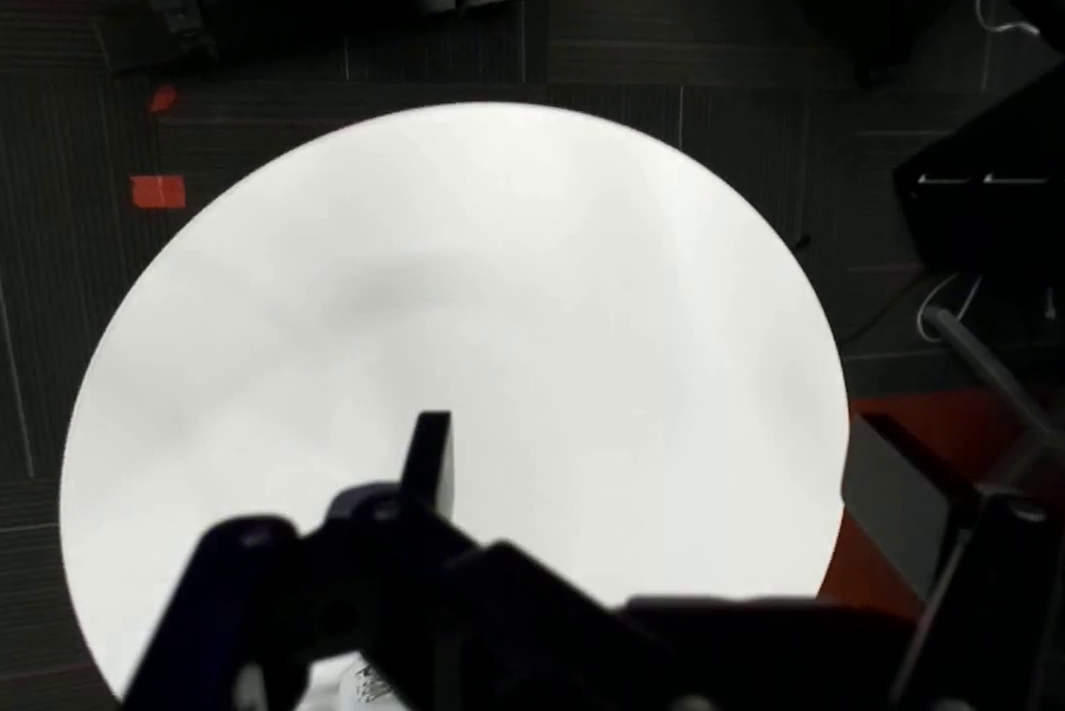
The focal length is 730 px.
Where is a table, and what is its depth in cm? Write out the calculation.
Position in the image: (484, 342)
Edges: (68, 433), (826, 320)
Apparent size = √((826 - 68)² + (433 - 320)²) = 766 px
Physical size ≈ 55.7 cm
Depth = focal length × physical size / apparent size = 730 × 55.7 / 766 = 53.1 cm
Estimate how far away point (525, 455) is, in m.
0.553
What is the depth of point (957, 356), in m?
1.556
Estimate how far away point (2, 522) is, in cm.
114.2
